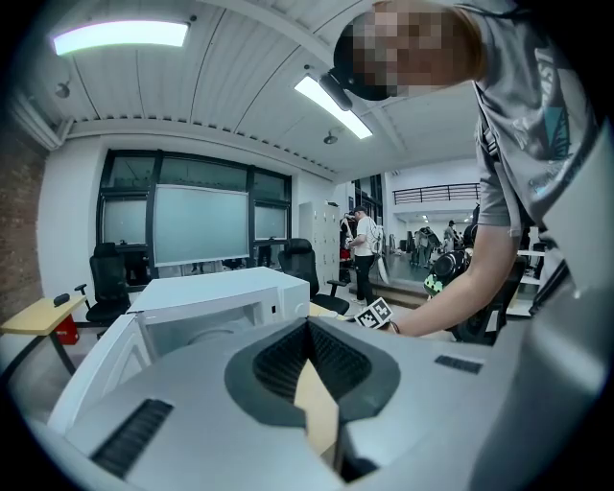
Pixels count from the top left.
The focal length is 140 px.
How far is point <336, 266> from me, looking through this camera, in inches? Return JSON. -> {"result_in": 124.5}
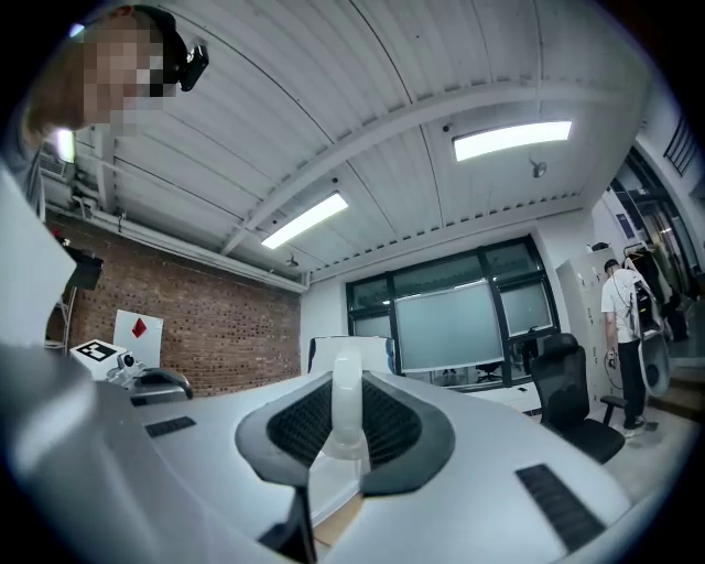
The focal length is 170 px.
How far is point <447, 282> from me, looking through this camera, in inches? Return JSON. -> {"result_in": 104.3}
